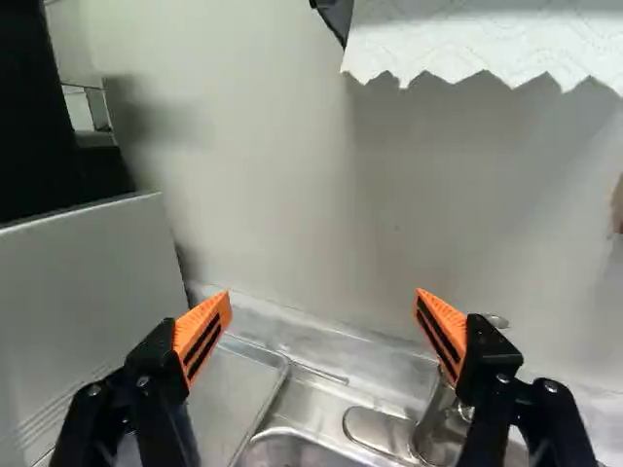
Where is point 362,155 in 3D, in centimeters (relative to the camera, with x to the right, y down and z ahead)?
(5.9, -12.2, 32.1)

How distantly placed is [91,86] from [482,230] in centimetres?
56.7

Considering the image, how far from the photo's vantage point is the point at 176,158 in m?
0.428

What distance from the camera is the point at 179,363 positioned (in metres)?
0.118

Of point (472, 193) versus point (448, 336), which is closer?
point (448, 336)

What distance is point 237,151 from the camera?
38.2 centimetres

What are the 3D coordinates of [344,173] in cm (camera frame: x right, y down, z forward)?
(3.5, -10.2, 33.9)

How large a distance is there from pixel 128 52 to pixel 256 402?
0.626 metres

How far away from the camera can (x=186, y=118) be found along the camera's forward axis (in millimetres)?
390

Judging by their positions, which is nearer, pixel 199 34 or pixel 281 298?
pixel 199 34

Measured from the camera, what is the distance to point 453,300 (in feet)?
1.169

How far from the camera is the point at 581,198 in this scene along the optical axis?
0.259 m

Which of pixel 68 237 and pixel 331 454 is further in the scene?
pixel 331 454

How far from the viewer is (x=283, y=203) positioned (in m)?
0.390

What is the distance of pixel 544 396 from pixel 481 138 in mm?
273

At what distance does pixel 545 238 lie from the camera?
0.938 ft

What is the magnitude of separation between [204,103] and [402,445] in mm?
603

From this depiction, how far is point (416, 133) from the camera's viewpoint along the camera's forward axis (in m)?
0.290

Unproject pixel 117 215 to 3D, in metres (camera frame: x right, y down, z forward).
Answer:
(-0.284, -0.040, 0.325)

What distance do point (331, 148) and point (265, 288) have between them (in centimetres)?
30.1

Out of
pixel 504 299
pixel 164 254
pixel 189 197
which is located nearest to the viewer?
pixel 504 299

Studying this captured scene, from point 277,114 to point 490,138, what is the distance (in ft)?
0.907

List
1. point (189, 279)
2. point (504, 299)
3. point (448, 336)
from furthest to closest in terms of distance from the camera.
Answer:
point (189, 279), point (504, 299), point (448, 336)
